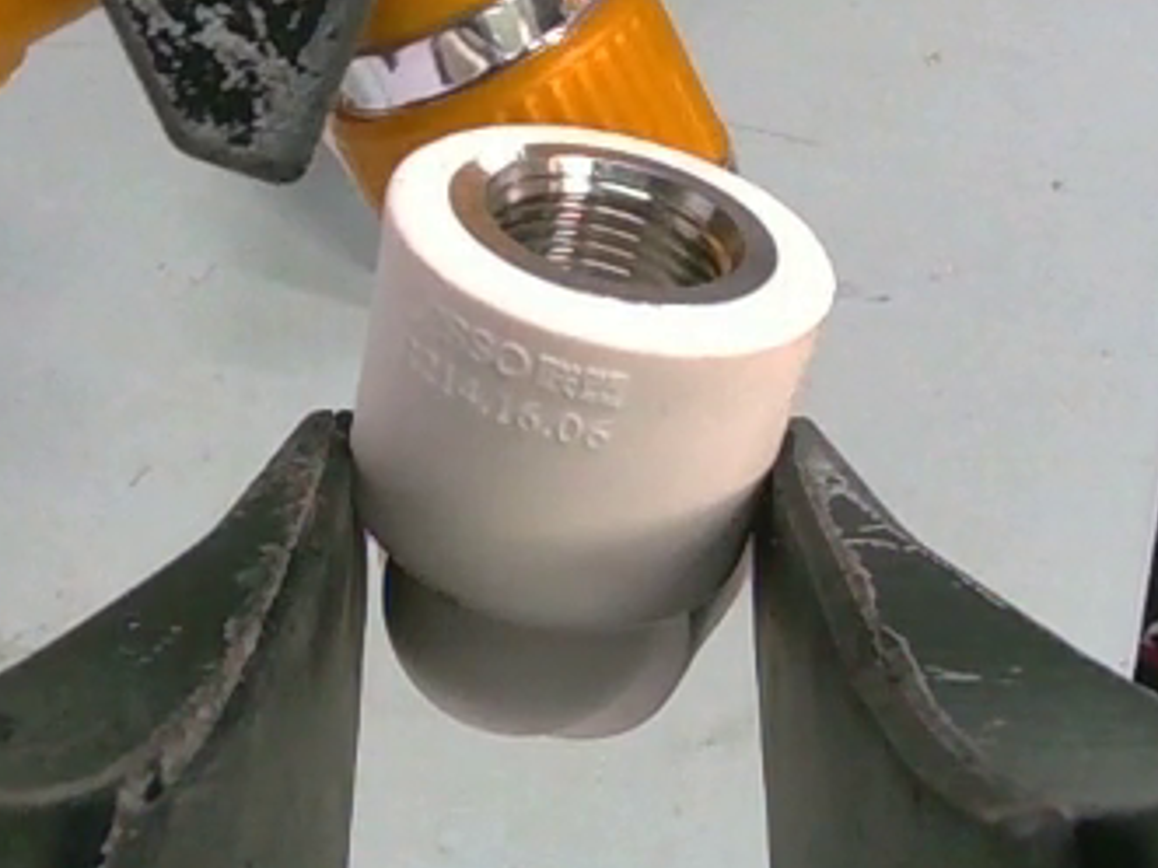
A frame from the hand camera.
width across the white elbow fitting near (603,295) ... 3.3 cm
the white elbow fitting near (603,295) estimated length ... 5.2 cm
